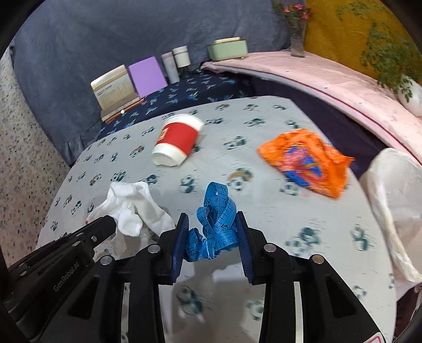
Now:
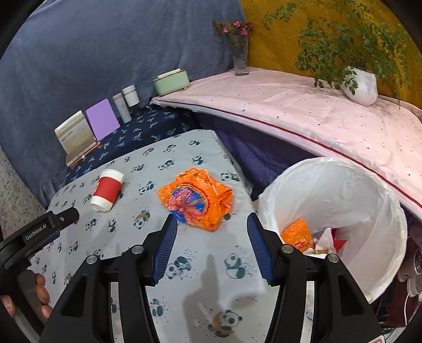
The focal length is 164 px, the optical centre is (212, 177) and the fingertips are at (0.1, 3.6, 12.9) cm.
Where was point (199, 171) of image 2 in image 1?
[312, 133]
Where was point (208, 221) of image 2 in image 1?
[330, 188]
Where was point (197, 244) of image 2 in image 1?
[323, 213]
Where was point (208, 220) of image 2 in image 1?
[329, 187]
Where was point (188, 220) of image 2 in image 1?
[310, 185]
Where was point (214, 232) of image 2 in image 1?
[337, 200]
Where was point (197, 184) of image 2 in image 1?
[310, 147]
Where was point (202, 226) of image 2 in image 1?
[326, 193]
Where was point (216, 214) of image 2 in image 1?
[337, 182]
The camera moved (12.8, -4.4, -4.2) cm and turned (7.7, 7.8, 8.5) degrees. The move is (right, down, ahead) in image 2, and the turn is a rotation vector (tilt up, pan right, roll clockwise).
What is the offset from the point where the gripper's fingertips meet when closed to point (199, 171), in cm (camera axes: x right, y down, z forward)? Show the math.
Match in image 1: (312, 133)
Lens distortion: too large to triangulate
Estimated depth ~ 26.9 cm
Right of the camera = (x - centre x) * depth / focal length = (199 - 212) * 26.9 / 164 = -2.1 cm
Down from the camera = (y - centre y) * depth / focal length = (171 - 177) * 26.9 / 164 = -1.0 cm
Offset = (right, down, depth) - fingertips = (-2.1, -1.0, 26.9) - (0.1, 3.6, 12.9) = (-2.2, -4.6, 14.0) cm
Between the fingers? no
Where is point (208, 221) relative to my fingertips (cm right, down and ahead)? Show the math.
Match in image 1: (330, 188)
Lens distortion: too large to triangulate
Estimated depth ~ 21.1 cm
Right of the camera = (x - centre x) * depth / focal length = (208 - 212) * 21.1 / 164 = -0.5 cm
Down from the camera = (y - centre y) * depth / focal length = (221 - 177) * 21.1 / 164 = 5.7 cm
Offset = (right, down, depth) - fingertips = (-0.5, 5.7, 21.1) - (0.1, 3.6, 12.9) = (-0.6, 2.1, 8.2) cm
Between the fingers? no
